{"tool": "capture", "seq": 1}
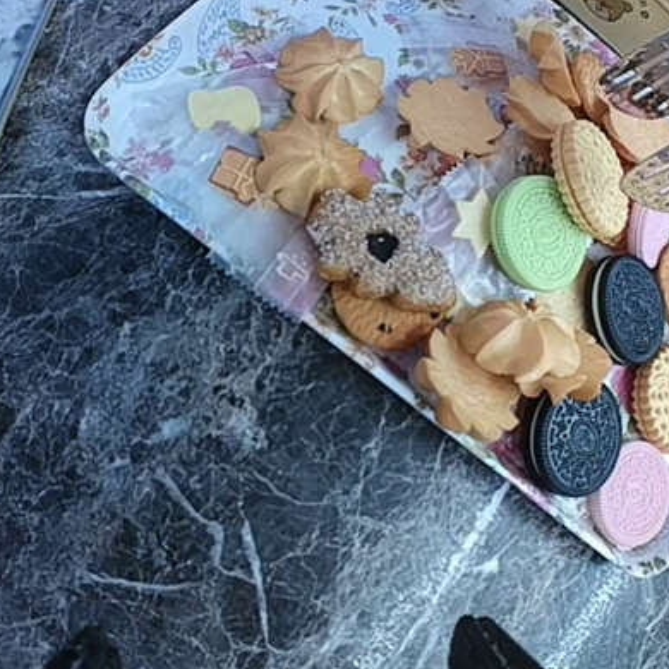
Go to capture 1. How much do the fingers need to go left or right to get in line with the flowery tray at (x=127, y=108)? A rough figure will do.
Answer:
left 59 mm
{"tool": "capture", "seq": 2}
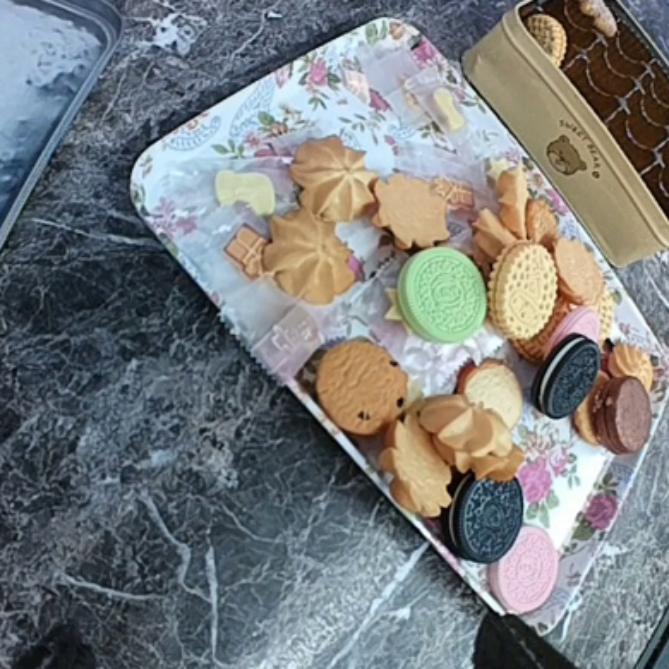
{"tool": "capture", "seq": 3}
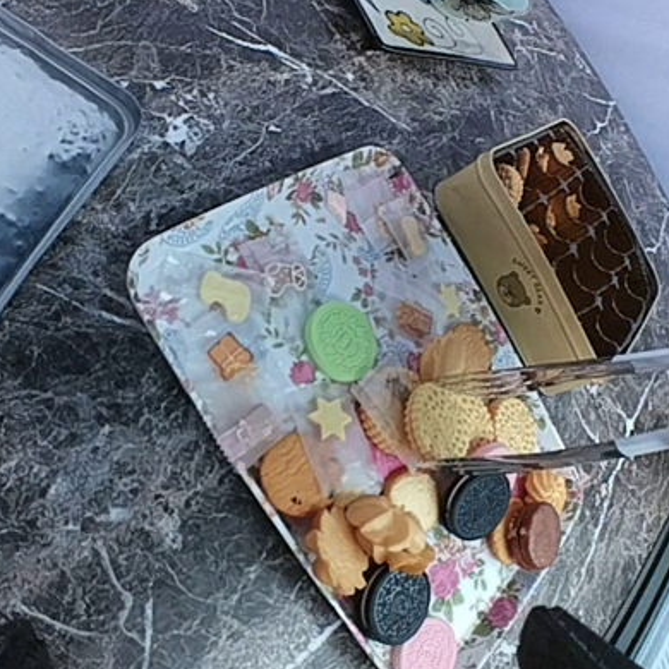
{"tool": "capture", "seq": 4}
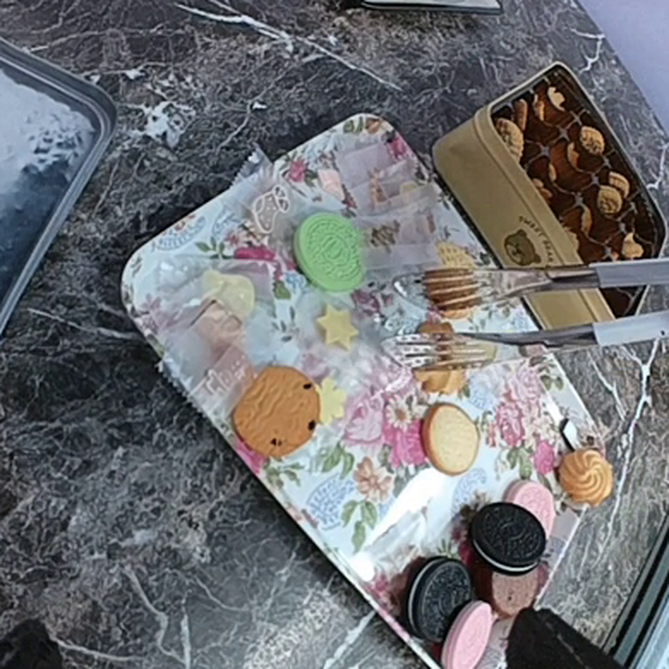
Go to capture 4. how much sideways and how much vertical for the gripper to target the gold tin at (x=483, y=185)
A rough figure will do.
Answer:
right 133 mm, up 33 mm
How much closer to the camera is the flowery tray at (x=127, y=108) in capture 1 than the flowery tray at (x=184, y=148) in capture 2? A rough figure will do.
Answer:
38 mm
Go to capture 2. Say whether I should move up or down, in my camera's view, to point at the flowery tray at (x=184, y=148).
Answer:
up
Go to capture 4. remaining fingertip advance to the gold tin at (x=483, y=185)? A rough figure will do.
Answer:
~312 mm
